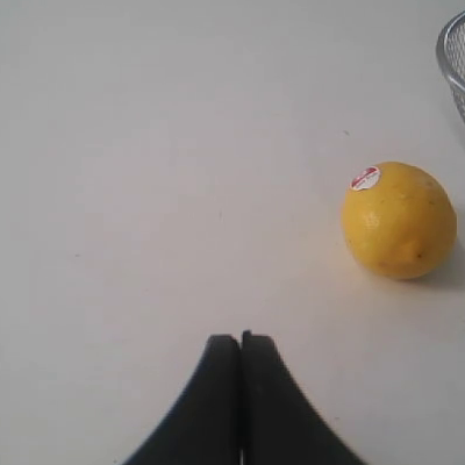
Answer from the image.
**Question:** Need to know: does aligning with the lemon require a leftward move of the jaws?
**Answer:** no

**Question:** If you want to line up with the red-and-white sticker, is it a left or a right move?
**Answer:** right

